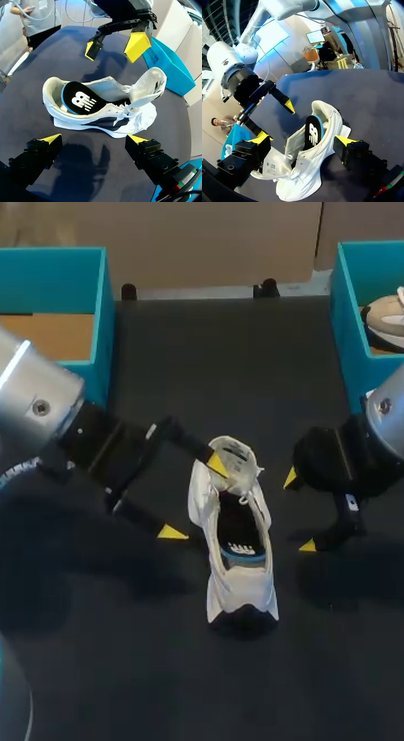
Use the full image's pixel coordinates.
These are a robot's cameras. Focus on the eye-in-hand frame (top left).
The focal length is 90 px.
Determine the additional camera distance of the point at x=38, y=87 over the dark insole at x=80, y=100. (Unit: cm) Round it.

8 cm

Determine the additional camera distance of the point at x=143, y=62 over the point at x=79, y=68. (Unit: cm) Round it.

13 cm

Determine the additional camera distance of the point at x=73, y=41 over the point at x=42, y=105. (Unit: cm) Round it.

19 cm

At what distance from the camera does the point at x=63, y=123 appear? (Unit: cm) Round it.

19 cm

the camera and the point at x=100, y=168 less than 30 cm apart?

yes

